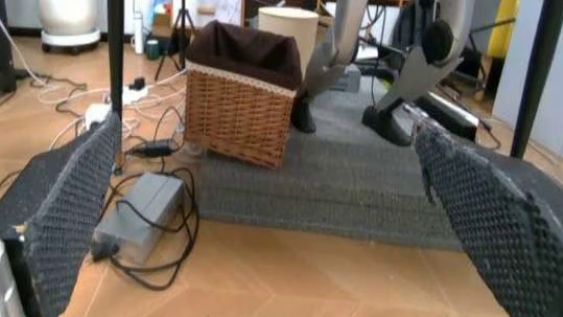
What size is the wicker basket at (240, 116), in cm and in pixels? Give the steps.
Real size ≈ 28.9 cm
Opposite edges: (186, 102), (288, 130)
Size in the image = √((288 - 186)² + (130 - 102)²) = 106 px
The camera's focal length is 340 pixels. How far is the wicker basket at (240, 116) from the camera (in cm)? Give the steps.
Distance = focal length × real size / size in the image = 340 × 28.9 / 106 = 92.7 cm
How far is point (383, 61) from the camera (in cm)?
203.6
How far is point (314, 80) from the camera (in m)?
1.095
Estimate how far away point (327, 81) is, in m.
1.073
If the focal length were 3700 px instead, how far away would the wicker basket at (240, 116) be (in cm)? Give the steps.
Distance = focal length × real size / size in the image = 3700 × 28.9 / 106 = 1008.8 cm
